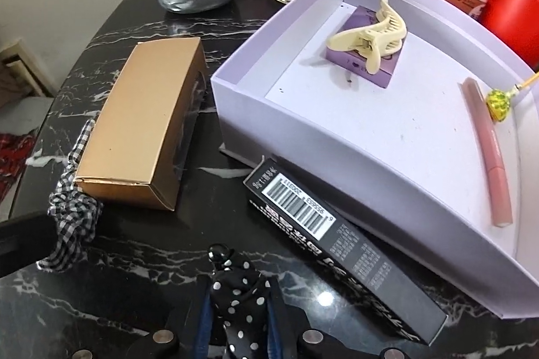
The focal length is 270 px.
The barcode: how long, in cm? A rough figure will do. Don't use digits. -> three centimetres
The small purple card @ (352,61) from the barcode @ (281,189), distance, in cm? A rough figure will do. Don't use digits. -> twelve centimetres
